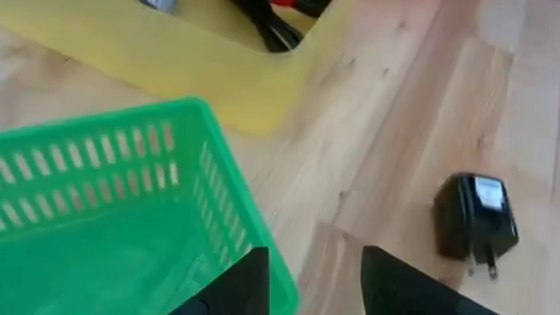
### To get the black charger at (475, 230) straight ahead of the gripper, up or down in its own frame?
For pointing at the black charger at (475, 230), the required vertical shift in the end effector's frame is down.

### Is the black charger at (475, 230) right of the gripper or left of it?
Measured against the claw, the black charger at (475, 230) lies right.

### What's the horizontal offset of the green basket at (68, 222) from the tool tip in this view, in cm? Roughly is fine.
Compared with the fingertips, the green basket at (68, 222) sits off to the side by 12 centimetres to the left.

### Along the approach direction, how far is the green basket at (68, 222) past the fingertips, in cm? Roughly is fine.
Looking down the gripper's axis, the fingertips are behind the green basket at (68, 222) by 9 centimetres.

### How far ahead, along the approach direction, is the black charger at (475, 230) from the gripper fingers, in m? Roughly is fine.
The fingertips would draw level with the black charger at (475, 230) after a forward move of 0.09 metres.

